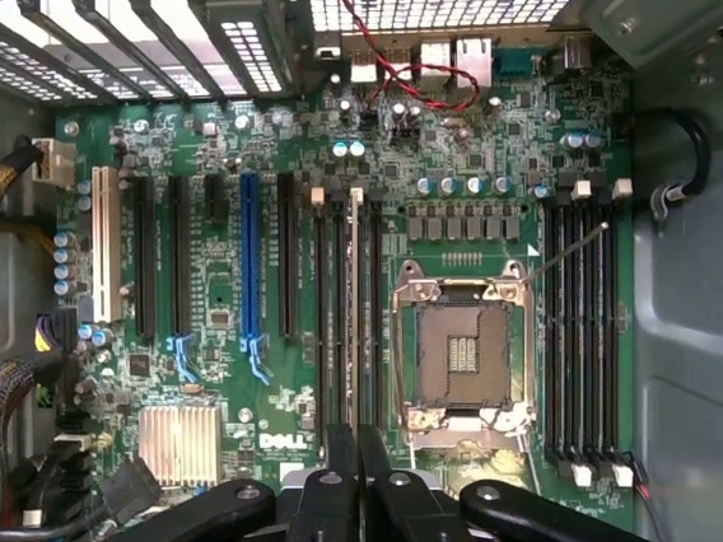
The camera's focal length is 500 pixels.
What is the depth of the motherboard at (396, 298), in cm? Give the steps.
Real span ≈ 32.1 cm
Opposite edges: (60, 300), (632, 298)
Apparent span = √((632 - 60)² + (300 - 298)²) = 572 px
Depth = focal length × real span / apparent span = 500 × 32.1 / 572 = 28.1 cm
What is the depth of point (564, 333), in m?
0.271
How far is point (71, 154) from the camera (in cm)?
28.8
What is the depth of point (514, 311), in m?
0.274
